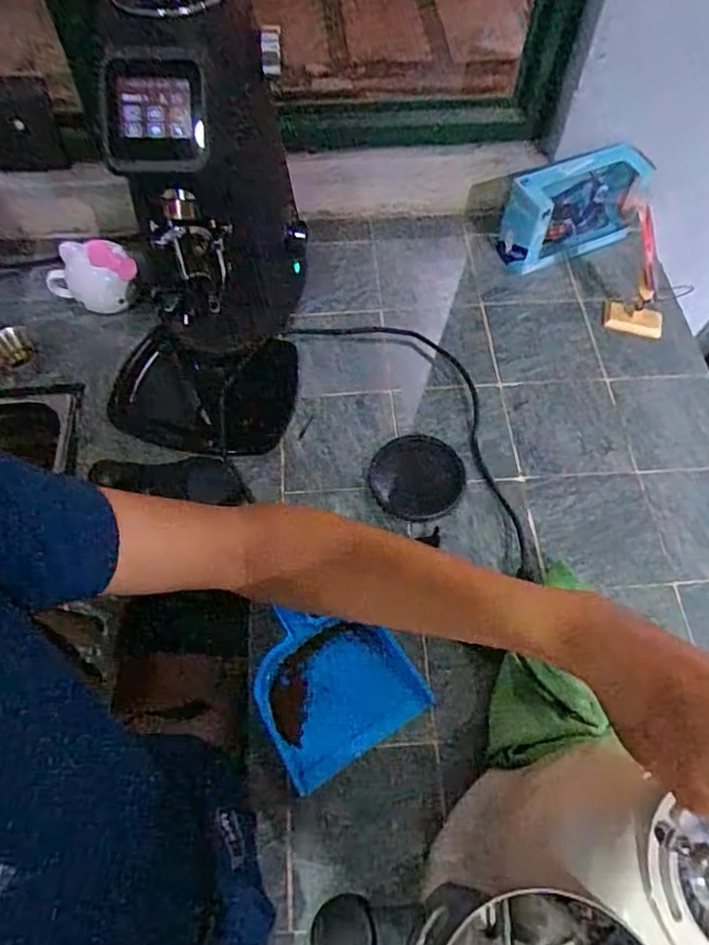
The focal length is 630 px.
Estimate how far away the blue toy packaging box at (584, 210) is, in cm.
95.9
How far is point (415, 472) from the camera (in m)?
0.769
